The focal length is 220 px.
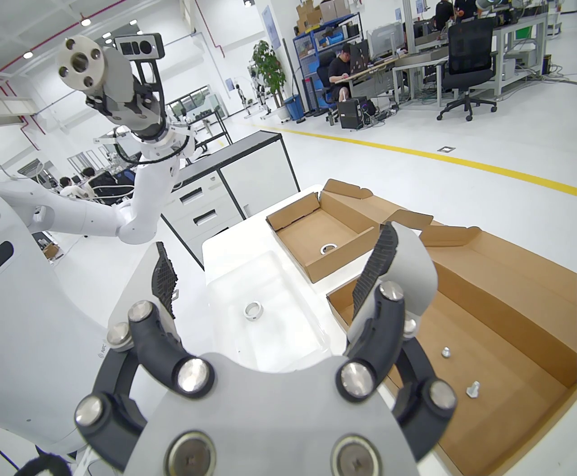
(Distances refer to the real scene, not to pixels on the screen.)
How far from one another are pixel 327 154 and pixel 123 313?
339.4 centimetres

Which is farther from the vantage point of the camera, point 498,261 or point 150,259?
point 498,261

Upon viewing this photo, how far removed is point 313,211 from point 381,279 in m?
0.75

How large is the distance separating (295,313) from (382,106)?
14.969ft

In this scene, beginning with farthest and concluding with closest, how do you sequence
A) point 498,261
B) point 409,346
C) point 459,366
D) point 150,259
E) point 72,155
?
point 72,155 > point 498,261 > point 459,366 > point 150,259 > point 409,346

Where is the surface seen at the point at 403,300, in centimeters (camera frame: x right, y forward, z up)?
(4.5, 7.5, -2.5)

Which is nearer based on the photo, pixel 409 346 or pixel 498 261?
pixel 409 346

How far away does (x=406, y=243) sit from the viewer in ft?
0.29

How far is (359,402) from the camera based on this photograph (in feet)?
0.18

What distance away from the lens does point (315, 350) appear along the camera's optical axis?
0.43 metres

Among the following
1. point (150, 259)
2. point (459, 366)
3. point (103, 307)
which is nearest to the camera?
point (150, 259)

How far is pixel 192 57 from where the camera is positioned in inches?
212.01

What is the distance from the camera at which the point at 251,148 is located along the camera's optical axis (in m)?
1.07

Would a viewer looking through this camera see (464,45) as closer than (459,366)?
No

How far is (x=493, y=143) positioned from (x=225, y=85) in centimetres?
602.4

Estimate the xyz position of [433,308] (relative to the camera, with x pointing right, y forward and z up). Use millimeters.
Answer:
(305, 405, -150)

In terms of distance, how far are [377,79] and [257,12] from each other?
3.78m

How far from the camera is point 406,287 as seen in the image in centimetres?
8.2

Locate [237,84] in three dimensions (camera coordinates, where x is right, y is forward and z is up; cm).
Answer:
(-108.3, 574.5, 396.8)

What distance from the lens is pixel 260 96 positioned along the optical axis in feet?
18.37

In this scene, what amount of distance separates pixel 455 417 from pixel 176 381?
424 mm

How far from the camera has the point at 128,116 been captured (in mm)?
311

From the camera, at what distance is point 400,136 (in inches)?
109.05
